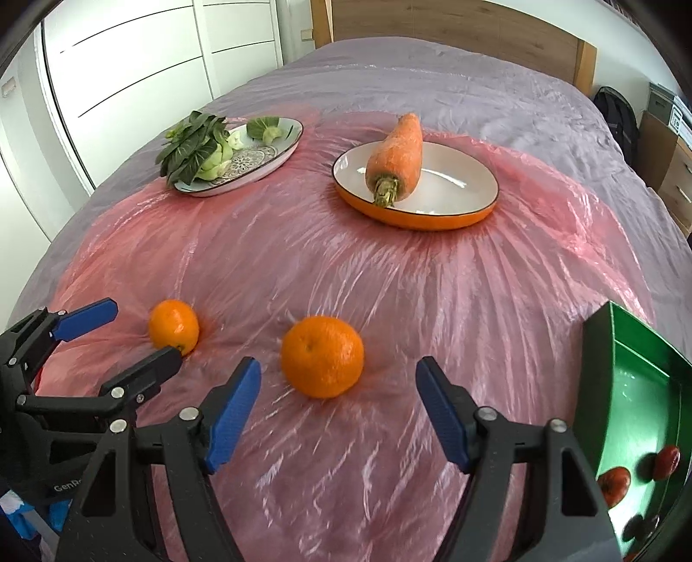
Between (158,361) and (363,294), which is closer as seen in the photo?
(158,361)

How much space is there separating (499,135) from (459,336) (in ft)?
1.30

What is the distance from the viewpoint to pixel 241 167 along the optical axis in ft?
1.03

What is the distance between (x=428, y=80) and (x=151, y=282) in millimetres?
799

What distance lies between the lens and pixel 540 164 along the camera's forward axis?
0.21 metres

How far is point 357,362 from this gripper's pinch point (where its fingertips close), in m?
0.009

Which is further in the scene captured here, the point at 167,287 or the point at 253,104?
the point at 253,104

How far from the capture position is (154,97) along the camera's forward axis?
63.5cm

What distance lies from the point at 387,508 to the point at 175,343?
0.16 m

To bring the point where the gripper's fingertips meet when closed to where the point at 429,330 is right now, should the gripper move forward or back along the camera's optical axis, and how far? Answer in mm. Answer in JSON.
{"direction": "forward", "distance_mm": 20}

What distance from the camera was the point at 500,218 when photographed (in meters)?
0.20

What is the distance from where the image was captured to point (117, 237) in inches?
8.76

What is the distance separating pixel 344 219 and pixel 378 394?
0.15 meters

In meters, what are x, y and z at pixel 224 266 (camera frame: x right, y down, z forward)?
(-0.089, -0.019, 0.196)

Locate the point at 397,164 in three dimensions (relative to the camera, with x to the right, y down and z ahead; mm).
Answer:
(50, -106, 202)

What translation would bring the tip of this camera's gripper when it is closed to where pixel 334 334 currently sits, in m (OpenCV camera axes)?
(-0.003, -0.014, 0.002)

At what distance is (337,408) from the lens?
0.14 meters

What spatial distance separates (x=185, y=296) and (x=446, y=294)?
189 millimetres

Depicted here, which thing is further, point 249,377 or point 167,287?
point 167,287

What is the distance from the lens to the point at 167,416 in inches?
5.22

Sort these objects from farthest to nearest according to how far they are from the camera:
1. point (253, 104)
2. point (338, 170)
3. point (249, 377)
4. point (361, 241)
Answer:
1. point (253, 104)
2. point (338, 170)
3. point (361, 241)
4. point (249, 377)

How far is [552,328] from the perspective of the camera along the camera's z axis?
0.438 ft

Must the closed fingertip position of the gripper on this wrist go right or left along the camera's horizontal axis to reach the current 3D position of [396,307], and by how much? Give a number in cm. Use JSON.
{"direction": "right", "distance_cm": 3.5}

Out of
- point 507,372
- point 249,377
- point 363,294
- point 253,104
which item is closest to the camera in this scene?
point 249,377

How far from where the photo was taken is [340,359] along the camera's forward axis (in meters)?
0.13

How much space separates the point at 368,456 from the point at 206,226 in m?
0.23

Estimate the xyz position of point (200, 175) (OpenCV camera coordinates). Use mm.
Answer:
(-174, -145, 281)
